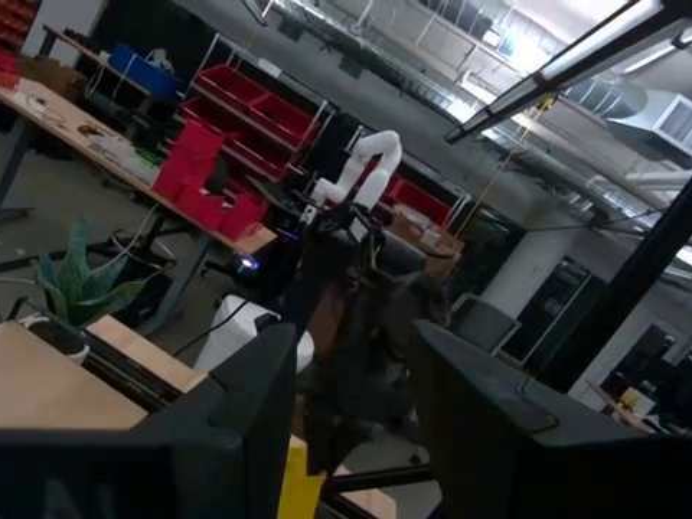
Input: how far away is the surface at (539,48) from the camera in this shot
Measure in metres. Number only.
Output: 3.55
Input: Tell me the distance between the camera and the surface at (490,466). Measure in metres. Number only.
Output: 0.07
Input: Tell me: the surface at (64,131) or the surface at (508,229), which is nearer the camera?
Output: surface at (64,131)
